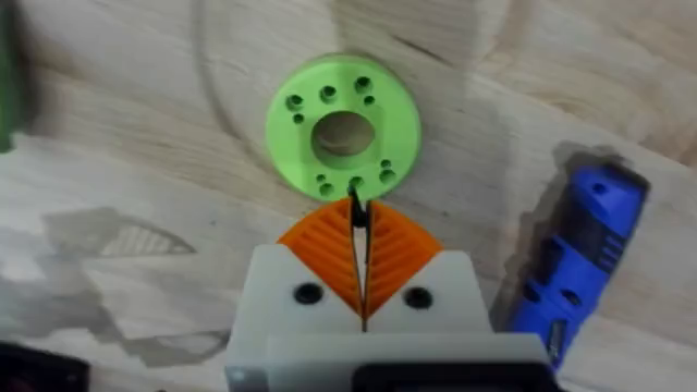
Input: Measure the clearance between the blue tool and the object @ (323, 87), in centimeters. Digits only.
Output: 9.5
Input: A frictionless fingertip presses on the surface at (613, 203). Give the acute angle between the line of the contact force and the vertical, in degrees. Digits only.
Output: 6
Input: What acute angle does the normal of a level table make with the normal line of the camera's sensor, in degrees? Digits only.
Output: 35
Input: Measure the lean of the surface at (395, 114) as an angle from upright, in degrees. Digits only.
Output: 89
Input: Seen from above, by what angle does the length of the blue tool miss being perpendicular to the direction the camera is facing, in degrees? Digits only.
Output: 85
